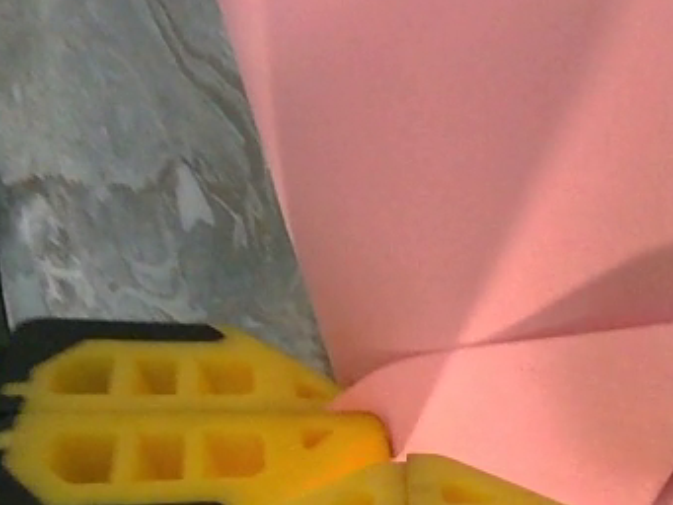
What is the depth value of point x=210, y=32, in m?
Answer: The camera is 0.171 m from point x=210, y=32.
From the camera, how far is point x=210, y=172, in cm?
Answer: 18.9 cm or so.
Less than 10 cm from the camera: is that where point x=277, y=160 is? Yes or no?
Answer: no
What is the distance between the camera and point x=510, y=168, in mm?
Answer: 104 mm from the camera.
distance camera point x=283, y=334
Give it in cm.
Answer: Approximately 17.7 cm.
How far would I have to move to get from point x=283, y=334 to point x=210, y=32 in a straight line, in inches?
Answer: The distance is about 2.7 in.
